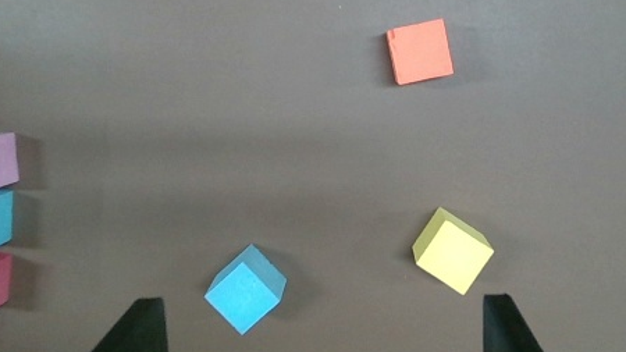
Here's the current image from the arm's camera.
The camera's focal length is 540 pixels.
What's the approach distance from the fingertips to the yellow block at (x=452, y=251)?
Approximately 0.402 metres.
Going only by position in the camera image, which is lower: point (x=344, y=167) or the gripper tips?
The gripper tips.
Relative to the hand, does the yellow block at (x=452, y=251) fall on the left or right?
Right.
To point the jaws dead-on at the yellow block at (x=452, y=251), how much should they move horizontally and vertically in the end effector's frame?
Right 0.112 metres; down 0.144 metres.
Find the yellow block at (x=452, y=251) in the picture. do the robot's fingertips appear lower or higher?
Lower.
